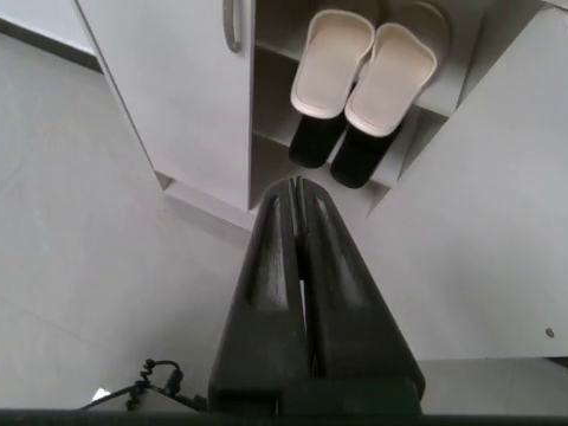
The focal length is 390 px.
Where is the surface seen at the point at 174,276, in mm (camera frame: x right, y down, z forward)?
(-301, 172, 1042)

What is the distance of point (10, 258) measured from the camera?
1.042 m

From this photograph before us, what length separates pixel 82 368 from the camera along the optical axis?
965 mm

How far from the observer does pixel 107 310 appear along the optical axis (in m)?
1.010

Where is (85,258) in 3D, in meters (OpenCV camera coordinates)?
(-0.552, 0.126, 1.048)

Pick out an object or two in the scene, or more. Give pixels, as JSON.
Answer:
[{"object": "open door", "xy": [531, 202]}]

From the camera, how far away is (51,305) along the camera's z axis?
1.008 m

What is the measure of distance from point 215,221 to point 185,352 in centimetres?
35.3

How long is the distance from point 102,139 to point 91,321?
0.556m

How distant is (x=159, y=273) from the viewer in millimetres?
1043

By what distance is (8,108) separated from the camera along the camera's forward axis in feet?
3.995

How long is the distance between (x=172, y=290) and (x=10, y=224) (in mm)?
519

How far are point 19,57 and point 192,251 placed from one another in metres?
0.897

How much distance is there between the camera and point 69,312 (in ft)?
3.294

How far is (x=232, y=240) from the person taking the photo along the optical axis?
1.072 meters
